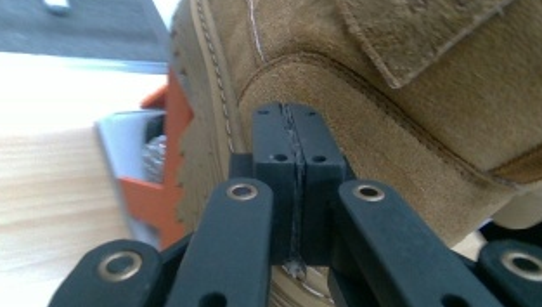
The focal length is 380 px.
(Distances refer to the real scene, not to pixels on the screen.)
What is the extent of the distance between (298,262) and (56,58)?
130.4cm

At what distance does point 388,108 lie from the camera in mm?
136

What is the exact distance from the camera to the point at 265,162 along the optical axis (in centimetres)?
8.5

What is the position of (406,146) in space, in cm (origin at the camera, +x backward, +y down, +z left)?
(-13.2, -0.3, -4.7)

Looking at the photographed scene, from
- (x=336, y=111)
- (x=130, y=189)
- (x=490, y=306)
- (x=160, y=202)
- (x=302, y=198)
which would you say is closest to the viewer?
(x=490, y=306)

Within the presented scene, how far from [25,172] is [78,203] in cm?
5.0

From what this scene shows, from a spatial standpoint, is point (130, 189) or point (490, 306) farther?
point (130, 189)

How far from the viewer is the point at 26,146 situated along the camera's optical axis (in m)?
0.32

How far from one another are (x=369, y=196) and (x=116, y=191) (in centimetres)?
30.5

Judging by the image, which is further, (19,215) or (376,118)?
(19,215)

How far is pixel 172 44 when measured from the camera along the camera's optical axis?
0.22 m

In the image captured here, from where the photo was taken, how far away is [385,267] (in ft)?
0.19

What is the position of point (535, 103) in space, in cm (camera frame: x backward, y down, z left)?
(-12.3, -1.6, -8.5)

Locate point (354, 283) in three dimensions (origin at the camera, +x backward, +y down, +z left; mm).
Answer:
(-79, 27, -17)

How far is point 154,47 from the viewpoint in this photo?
4.636 feet

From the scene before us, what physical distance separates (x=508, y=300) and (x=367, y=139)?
7.9 cm

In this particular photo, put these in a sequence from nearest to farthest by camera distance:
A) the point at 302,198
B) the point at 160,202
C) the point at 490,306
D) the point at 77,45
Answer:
the point at 490,306, the point at 302,198, the point at 160,202, the point at 77,45

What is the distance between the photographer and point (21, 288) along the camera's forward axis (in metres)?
0.26

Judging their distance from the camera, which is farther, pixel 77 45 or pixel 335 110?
pixel 77 45

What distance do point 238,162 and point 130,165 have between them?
28.0 centimetres

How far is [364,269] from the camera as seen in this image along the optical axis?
66 millimetres

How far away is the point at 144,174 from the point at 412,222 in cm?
31.5

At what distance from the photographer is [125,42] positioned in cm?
135.0
